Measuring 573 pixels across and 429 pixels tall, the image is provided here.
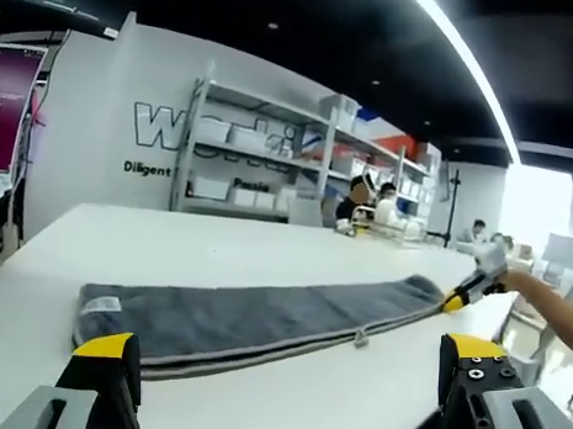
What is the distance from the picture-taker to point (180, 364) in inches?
8.23

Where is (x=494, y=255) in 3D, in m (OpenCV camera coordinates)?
(0.442, 0.083, 0.420)

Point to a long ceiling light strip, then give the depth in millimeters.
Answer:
(451,35), 1499 millimeters

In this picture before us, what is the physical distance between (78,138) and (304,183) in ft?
9.43

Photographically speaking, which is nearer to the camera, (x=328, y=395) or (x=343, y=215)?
(x=328, y=395)

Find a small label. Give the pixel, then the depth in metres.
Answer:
(101,302), 0.252 metres

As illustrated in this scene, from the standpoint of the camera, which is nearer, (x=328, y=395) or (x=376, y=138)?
(x=328, y=395)

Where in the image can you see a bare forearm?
(567, 311)

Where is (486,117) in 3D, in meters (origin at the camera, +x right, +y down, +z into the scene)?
(3.345, -1.670, 3.226)

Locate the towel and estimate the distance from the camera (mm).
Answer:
(259,317), 336 mm

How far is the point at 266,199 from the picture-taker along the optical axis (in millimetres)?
2914

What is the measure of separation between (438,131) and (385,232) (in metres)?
4.08

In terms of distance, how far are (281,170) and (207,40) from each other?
195.3 centimetres

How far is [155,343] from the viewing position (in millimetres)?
221

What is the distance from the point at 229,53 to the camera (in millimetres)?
2704

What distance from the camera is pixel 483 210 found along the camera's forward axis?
486.2 cm

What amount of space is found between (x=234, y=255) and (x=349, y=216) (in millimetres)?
1998

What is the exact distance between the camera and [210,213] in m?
2.81

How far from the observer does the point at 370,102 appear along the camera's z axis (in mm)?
3883

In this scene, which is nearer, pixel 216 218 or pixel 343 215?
pixel 216 218

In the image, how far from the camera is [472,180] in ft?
16.84
